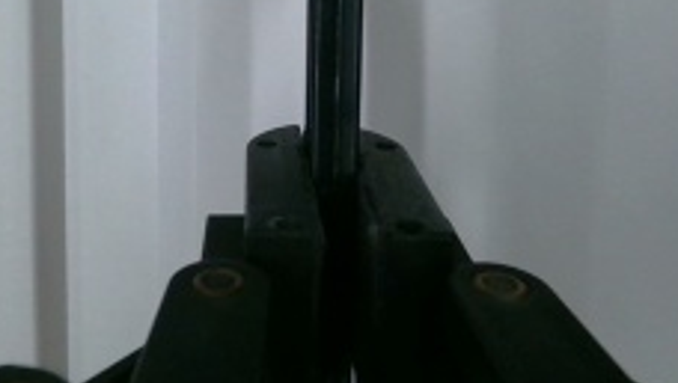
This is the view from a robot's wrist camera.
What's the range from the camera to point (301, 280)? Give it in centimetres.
about 7.8 centimetres
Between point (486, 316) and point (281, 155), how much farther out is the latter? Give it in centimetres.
about 3.2 centimetres
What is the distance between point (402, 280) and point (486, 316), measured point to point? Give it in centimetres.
about 1.1 centimetres
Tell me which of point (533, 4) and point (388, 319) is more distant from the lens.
point (533, 4)
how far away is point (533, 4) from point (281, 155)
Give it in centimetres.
about 10.5 centimetres
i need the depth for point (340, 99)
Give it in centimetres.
about 8.9 centimetres
